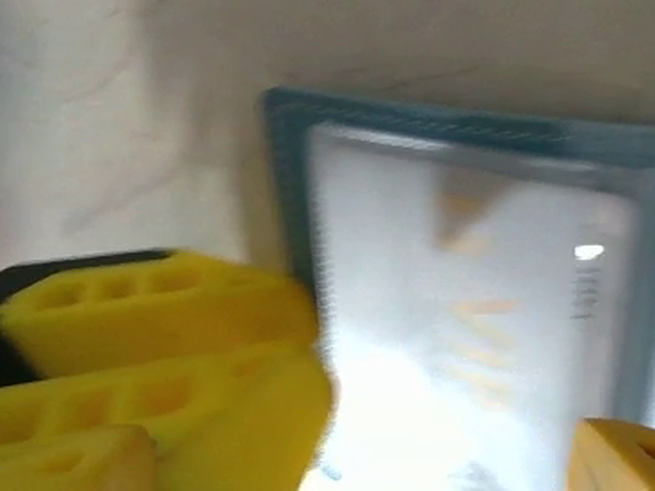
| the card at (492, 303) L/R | right |
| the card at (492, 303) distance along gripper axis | 32 millimetres |
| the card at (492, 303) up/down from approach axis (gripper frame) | 3 millimetres up |
